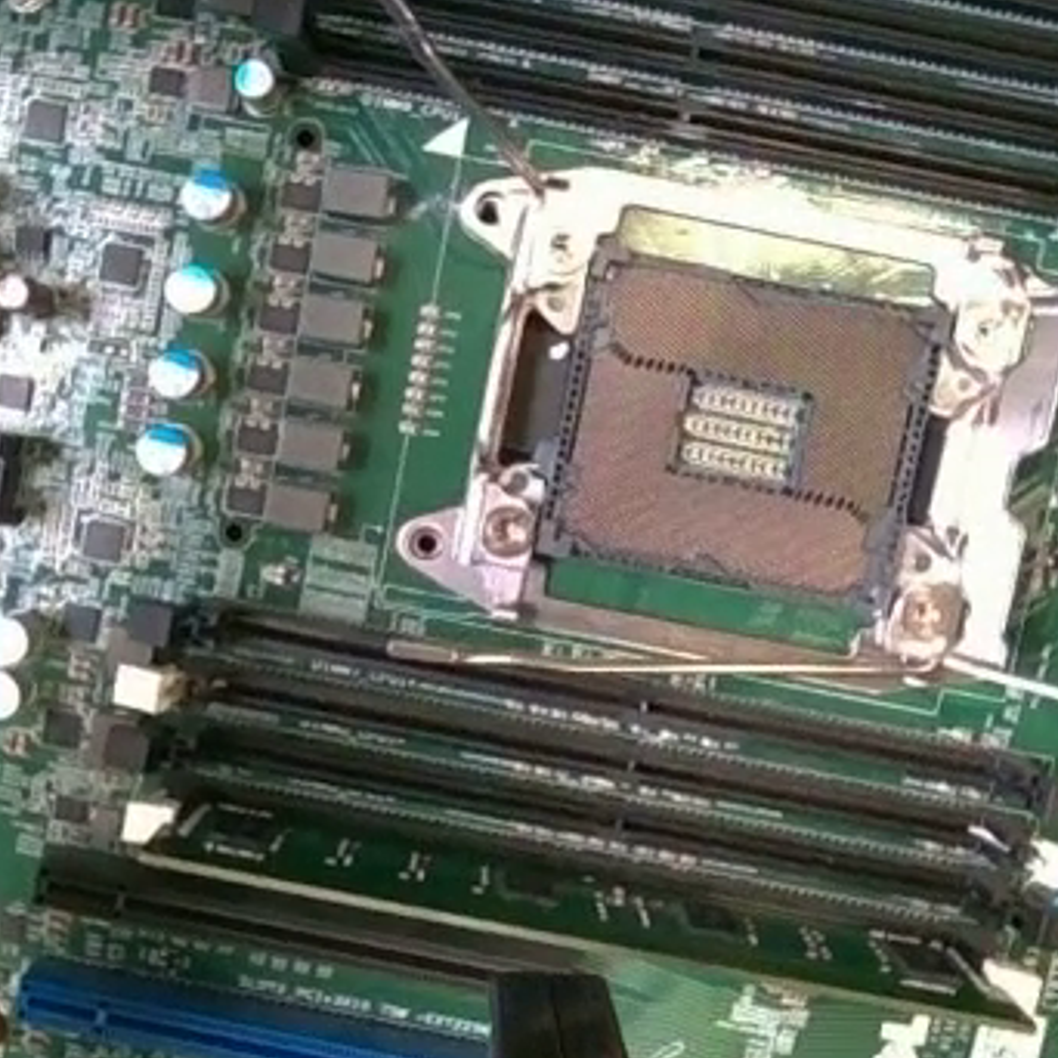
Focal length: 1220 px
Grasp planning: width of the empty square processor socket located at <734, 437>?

5.8 cm

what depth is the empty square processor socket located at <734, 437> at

20.4 cm

